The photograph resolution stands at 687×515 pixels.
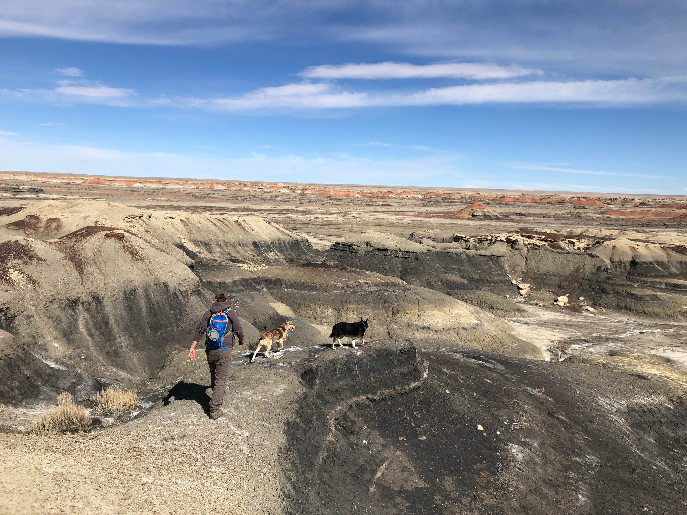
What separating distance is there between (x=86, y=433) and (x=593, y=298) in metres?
37.8

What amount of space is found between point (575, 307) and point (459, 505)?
31.2 metres

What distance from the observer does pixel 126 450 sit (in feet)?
19.0

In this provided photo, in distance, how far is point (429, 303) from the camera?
26234 mm

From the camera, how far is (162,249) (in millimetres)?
19969

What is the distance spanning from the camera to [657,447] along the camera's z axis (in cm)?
1216

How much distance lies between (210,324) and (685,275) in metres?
44.4

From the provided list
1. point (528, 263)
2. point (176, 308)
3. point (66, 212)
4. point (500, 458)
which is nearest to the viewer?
point (500, 458)

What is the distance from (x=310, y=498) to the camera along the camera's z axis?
650cm

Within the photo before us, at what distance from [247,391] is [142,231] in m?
16.9

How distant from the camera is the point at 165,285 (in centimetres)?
1636

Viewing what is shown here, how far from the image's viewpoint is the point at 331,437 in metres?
8.18

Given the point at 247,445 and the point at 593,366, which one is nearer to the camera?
the point at 247,445

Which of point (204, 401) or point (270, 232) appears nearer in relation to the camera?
point (204, 401)

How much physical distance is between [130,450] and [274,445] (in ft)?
7.42

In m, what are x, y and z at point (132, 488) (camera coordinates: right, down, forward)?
(-2.63, 2.88, 4.97)

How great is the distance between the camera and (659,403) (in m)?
14.5

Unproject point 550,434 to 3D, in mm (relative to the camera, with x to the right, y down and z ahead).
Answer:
(5688, 4873, 10977)

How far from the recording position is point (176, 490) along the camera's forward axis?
17.2 ft

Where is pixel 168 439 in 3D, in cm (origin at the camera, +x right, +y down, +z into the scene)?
(-278, 289, 634)

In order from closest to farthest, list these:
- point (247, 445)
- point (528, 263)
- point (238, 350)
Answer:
point (247, 445) → point (238, 350) → point (528, 263)

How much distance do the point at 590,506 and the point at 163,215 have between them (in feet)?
113

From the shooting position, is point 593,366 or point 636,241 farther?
point 636,241
